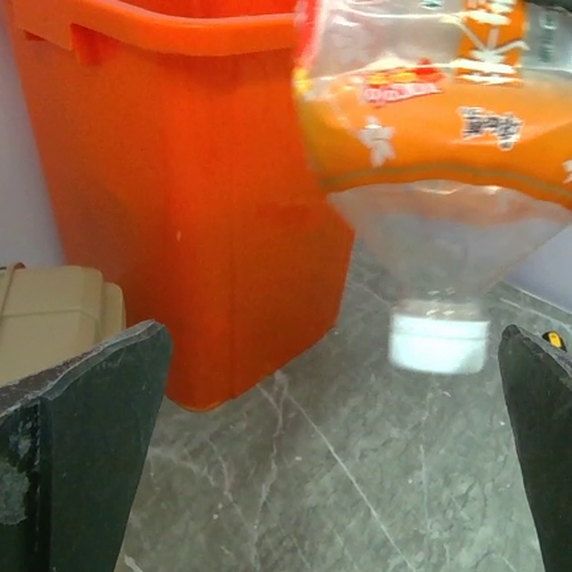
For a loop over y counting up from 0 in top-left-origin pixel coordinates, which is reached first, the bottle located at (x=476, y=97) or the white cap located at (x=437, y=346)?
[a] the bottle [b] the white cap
a
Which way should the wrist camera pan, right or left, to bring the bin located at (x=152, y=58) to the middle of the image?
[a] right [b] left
b
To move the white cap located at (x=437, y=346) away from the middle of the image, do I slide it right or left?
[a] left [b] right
b
